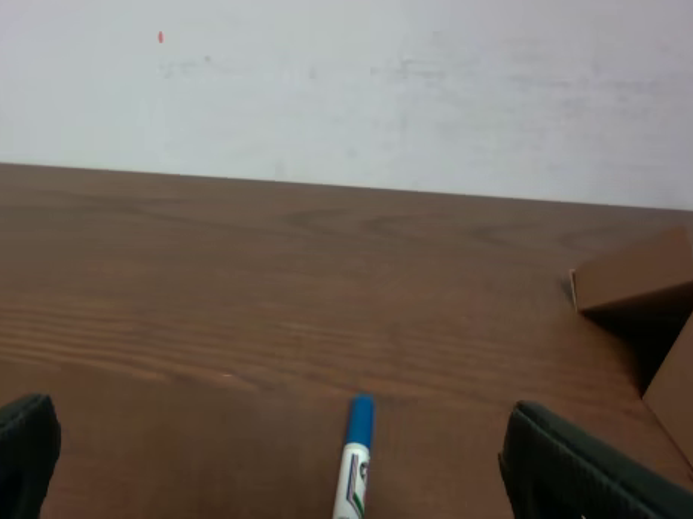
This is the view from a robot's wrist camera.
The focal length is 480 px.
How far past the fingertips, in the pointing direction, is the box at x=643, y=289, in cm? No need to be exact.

21

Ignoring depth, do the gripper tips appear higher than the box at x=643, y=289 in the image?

no

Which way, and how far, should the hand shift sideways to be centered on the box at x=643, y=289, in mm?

248 right

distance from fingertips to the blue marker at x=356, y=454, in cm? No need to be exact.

19

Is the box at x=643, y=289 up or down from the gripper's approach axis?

down

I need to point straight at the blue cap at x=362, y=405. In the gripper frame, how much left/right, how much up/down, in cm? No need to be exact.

5 right; 15 down

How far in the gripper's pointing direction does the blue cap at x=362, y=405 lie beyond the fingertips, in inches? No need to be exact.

6

